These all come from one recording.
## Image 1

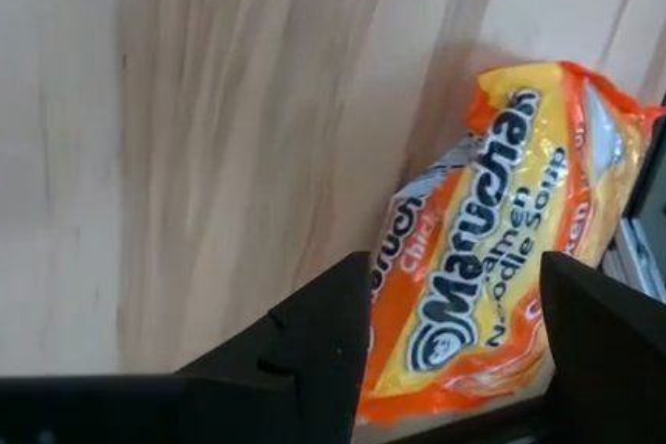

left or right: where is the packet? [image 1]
right

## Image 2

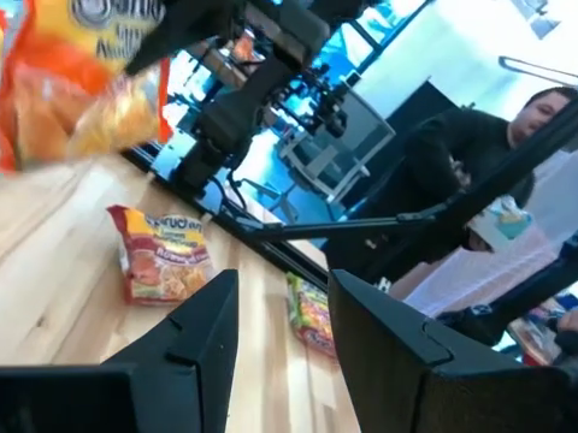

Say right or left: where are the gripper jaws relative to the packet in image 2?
right

